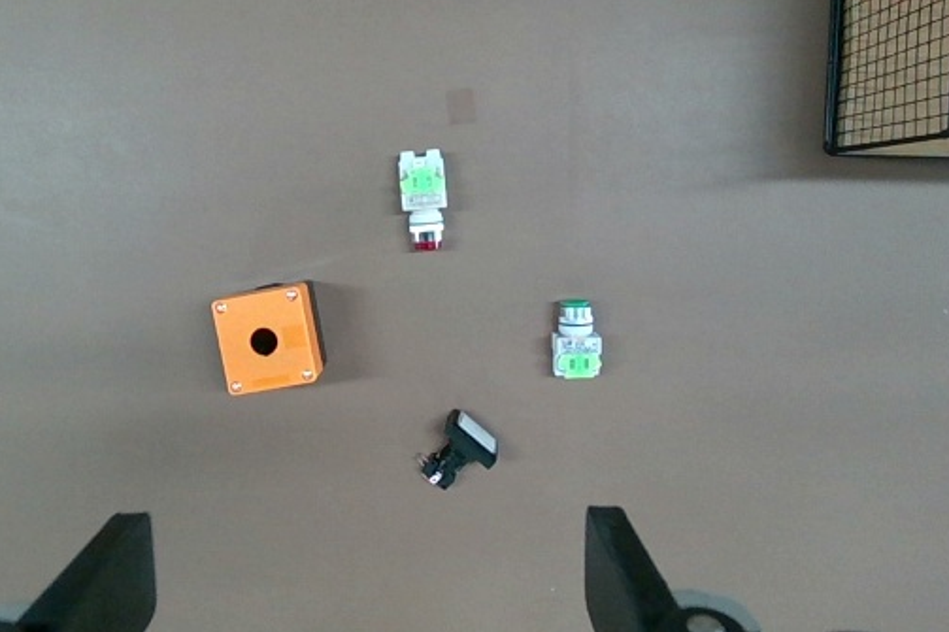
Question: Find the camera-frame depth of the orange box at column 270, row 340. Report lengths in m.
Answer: 0.581

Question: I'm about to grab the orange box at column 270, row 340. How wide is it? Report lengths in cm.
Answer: 8.0

